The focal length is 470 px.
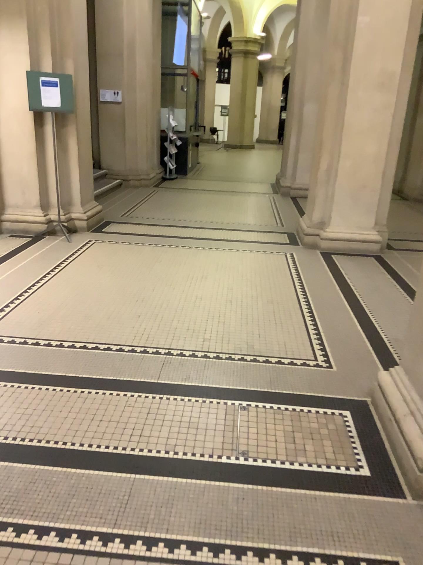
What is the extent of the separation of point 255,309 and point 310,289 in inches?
28.5

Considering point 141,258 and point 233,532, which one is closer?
point 233,532

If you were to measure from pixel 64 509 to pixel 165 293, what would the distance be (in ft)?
7.62

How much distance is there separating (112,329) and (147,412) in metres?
1.02

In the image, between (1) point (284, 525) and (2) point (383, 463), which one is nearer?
(1) point (284, 525)

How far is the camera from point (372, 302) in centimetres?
404

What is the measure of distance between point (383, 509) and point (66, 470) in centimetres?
131

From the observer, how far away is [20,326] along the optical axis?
3264 mm

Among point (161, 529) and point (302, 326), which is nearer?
point (161, 529)

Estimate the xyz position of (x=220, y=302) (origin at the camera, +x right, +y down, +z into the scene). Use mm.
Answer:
(80, 215, 3850)

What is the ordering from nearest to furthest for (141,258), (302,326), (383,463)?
(383,463), (302,326), (141,258)

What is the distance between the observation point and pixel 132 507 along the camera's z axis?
5.98ft

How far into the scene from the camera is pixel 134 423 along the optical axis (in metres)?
2.32

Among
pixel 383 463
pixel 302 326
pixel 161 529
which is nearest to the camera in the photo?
pixel 161 529

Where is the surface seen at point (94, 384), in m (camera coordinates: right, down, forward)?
(-0.66, 0.61, 2.64)

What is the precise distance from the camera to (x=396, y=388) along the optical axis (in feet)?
7.77

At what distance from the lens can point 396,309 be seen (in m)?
3.90

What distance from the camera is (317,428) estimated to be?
2.35 meters

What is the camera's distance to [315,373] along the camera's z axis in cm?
288

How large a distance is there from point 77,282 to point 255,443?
2.45 metres

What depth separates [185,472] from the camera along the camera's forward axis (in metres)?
2.03

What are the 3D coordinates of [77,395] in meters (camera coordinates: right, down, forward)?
(-0.72, 0.64, 2.53)

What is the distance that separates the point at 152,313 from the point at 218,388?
1.10 m
